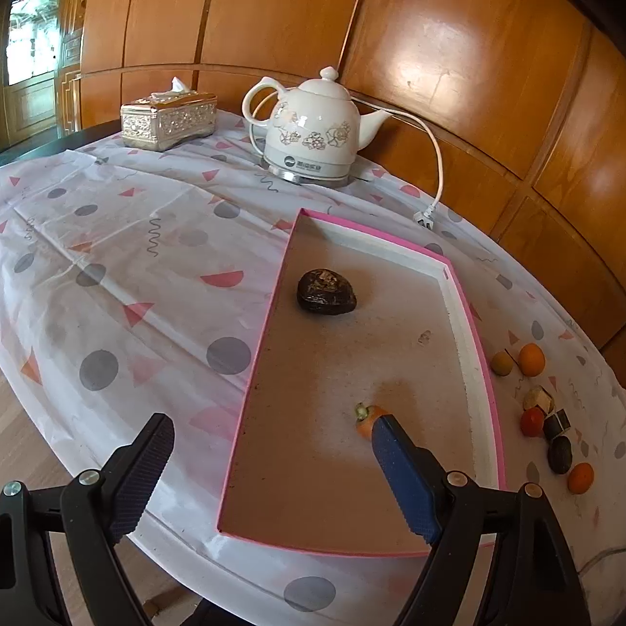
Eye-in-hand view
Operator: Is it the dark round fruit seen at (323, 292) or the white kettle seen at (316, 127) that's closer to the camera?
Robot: the dark round fruit
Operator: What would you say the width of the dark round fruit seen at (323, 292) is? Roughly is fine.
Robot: around 0.04m
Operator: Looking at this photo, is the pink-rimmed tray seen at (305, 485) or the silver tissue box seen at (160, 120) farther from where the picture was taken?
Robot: the silver tissue box
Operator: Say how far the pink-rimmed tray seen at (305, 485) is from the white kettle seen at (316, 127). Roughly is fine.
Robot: around 0.42m
